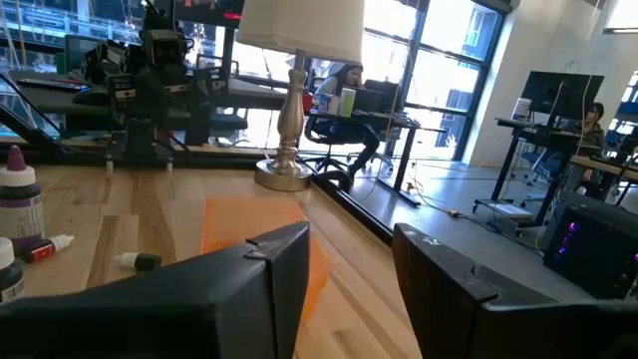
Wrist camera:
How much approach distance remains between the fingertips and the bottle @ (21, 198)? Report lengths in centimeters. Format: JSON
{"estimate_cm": 21.1}
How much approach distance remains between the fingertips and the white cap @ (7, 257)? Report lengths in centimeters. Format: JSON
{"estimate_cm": 9.8}
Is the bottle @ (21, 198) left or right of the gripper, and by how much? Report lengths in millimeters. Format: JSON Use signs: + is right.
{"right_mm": -329}
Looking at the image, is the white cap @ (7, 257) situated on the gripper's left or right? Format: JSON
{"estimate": "left"}
